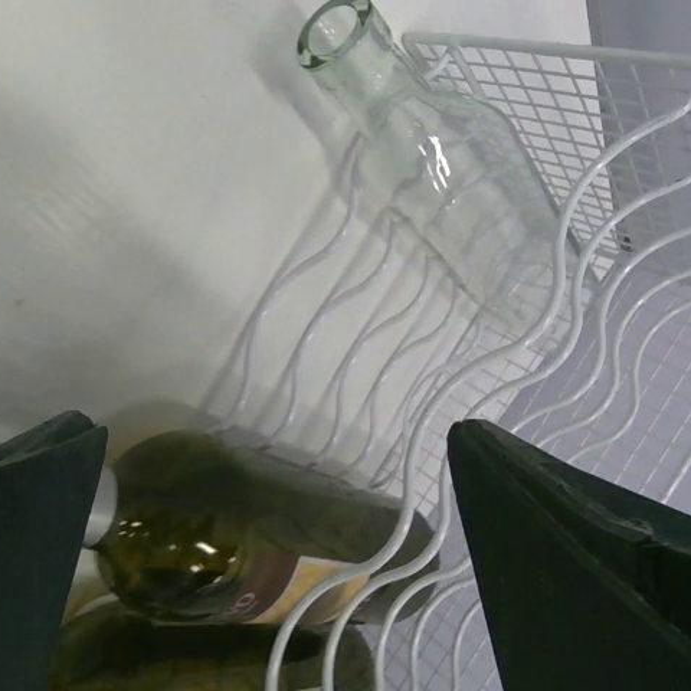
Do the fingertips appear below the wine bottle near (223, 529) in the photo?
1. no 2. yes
1

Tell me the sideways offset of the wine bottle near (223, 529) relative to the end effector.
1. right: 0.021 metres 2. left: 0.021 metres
2

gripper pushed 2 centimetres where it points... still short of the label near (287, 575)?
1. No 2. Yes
1

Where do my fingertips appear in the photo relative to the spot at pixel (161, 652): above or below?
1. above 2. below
1

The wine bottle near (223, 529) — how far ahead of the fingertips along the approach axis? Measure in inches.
0.6 inches

